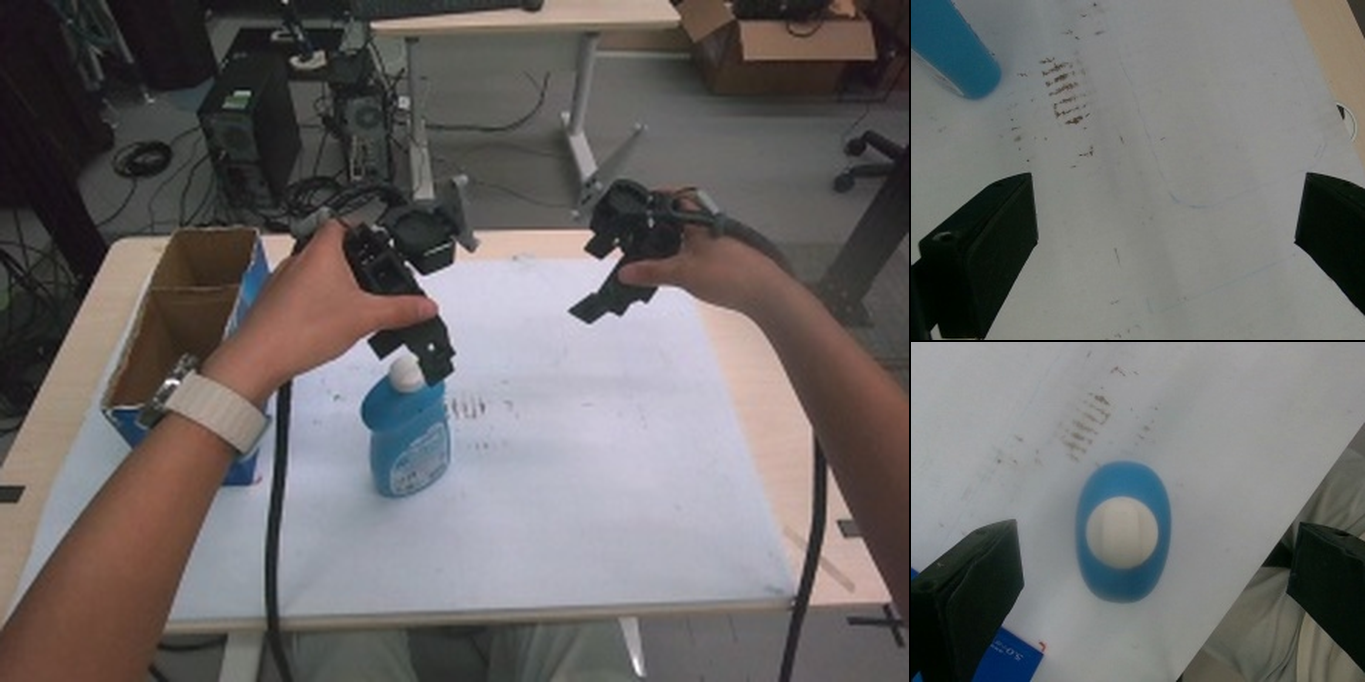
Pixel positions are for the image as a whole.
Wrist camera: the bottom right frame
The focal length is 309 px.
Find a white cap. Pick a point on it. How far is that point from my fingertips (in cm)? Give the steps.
Where the fingertips would meet: at (1150, 532), depth ≈ 11.4 cm
White cap: at (1121, 532), depth ≈ 13.1 cm
Ahead = object depth - fingertip depth = 13.1 - 11.4 = 1.7 cm
Right of the fingertips ≈ -1.1 cm
Down from the fingertips ≈ 0.1 cm
Straight-line distance = √(ahead² + right² + down²) = √(1.7² + (-1.1)² + 0.1²) = 2.0 cm
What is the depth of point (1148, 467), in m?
0.321
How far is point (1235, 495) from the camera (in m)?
0.324
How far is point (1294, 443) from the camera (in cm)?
31.9
